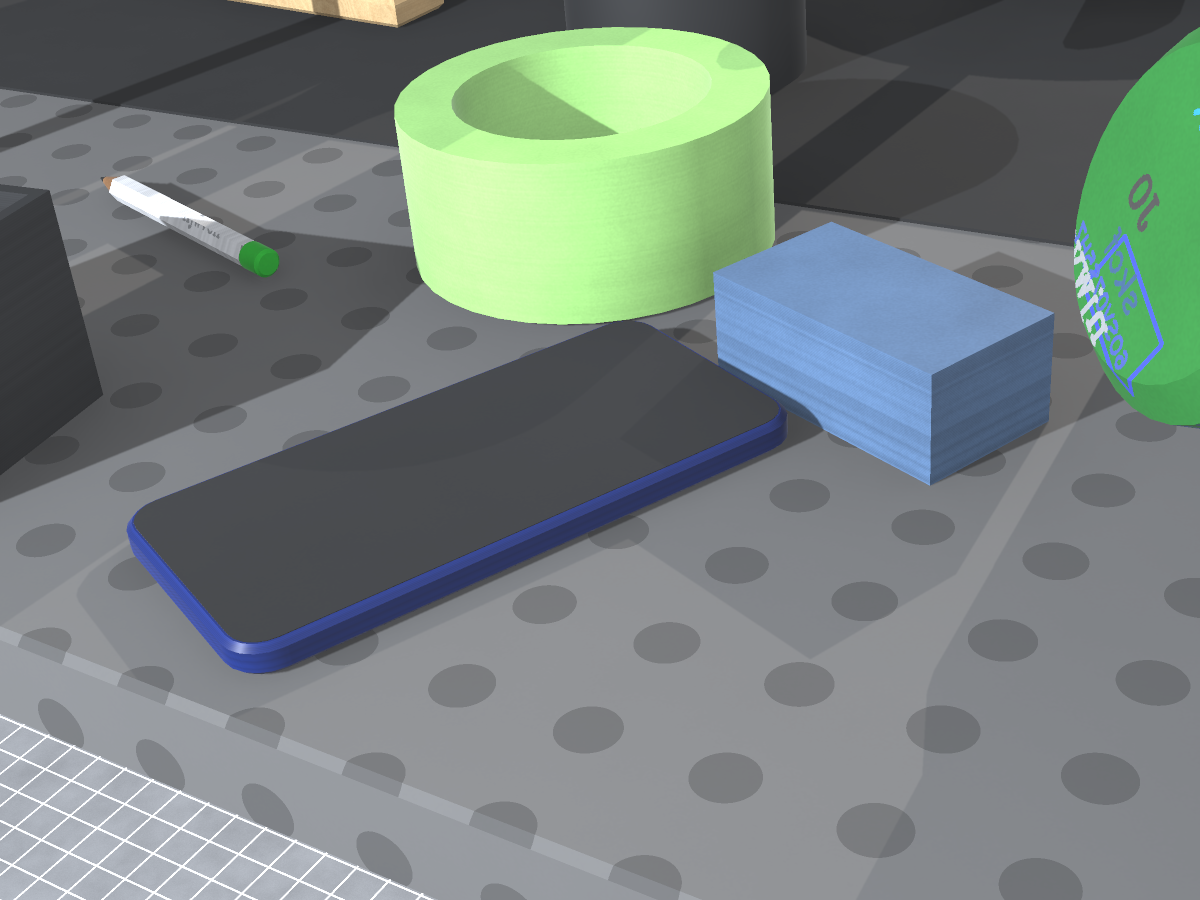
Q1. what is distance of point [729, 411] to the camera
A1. Its depth is about 44.0 cm.

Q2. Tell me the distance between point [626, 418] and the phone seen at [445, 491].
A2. I get 5.1 cm.

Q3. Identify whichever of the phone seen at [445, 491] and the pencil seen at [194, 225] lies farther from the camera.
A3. The pencil, by depth.

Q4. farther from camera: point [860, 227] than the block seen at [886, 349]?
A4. yep

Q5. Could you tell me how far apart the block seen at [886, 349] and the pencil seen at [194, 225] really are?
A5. The distance is about 25.1 cm.

